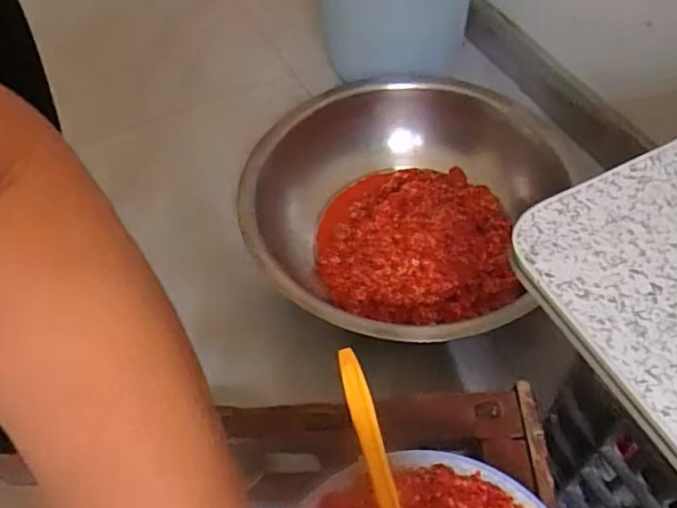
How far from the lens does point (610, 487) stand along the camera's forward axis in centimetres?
41.3

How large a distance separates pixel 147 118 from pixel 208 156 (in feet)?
0.43

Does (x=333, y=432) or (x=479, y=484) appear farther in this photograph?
(x=333, y=432)

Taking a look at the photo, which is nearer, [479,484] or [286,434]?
[479,484]

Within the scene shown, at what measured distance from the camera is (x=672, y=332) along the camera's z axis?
13.20 inches

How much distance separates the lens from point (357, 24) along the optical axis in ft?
3.37

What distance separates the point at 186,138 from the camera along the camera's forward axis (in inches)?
36.29

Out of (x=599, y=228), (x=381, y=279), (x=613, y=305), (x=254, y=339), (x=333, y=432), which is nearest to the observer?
(x=613, y=305)

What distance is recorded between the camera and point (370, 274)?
68.0 cm

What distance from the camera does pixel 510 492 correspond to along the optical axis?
36.9 cm

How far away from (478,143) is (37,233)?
2.189 feet

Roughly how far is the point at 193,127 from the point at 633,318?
750 mm

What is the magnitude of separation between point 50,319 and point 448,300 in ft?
1.66

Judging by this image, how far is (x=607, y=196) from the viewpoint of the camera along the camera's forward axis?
39.7 cm

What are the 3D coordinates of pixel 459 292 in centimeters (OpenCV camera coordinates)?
(13.6, 4.4, 67.3)

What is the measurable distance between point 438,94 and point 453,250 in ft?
0.83

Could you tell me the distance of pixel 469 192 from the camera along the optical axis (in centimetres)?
75.8

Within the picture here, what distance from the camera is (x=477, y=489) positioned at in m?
0.37

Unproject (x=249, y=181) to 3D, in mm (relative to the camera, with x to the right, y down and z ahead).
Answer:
(-101, -83, 698)

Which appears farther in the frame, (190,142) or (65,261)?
(190,142)

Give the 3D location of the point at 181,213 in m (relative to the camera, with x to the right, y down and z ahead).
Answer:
(-0.210, -0.054, 0.824)

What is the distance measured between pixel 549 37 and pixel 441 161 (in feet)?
0.94

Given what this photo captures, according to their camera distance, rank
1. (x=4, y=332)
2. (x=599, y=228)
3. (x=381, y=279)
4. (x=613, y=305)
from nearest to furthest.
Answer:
(x=4, y=332), (x=613, y=305), (x=599, y=228), (x=381, y=279)
